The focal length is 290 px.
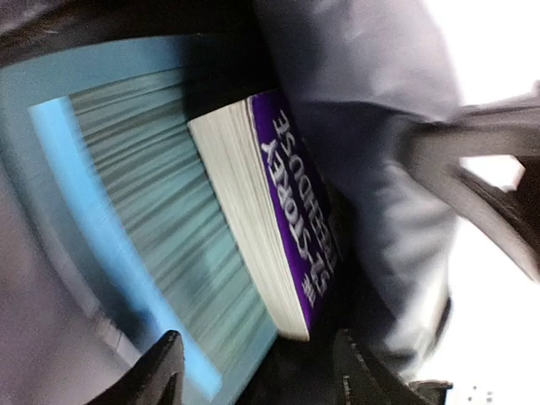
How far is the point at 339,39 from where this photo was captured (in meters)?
0.069

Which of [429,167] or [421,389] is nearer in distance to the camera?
[429,167]

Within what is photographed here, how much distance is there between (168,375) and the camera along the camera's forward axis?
0.074 metres

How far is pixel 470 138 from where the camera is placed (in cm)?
7.0

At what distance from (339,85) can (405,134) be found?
0.083 feet

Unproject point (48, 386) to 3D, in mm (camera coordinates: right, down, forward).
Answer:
(-87, 77, 76)

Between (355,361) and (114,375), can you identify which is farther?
(114,375)

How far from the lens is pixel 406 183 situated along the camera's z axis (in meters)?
0.091

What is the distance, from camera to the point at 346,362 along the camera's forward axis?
0.079 m

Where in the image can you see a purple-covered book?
[296,211]

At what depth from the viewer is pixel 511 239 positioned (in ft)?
0.241

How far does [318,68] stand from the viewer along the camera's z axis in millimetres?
80

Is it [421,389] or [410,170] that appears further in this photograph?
[421,389]

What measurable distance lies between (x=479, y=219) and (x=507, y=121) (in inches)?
1.34

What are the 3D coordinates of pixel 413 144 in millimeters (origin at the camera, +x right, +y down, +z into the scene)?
(47, -16, 80)

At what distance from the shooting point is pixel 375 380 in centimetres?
6.0

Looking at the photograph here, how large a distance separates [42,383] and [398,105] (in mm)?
163
